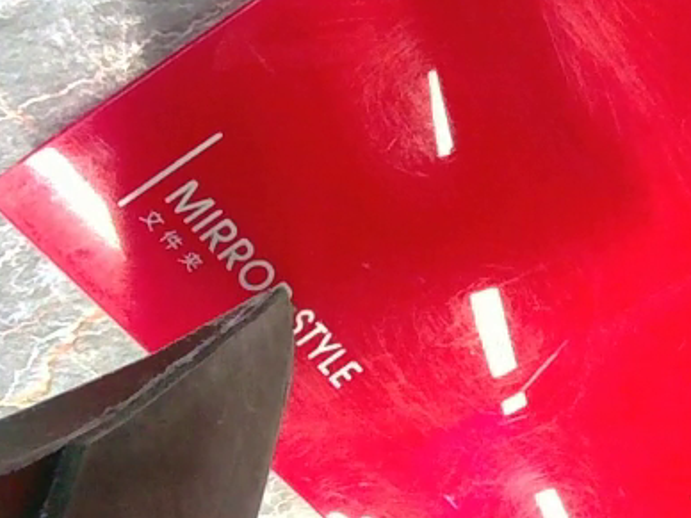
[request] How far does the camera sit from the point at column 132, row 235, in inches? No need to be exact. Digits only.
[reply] 7
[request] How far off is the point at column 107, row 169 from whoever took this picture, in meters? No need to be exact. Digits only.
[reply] 0.16
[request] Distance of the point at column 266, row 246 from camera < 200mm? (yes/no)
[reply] yes
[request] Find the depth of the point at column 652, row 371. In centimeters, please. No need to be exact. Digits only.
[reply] 18
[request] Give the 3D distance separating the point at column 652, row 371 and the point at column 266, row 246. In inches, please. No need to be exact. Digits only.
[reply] 4
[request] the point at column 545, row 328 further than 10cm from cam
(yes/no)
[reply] yes
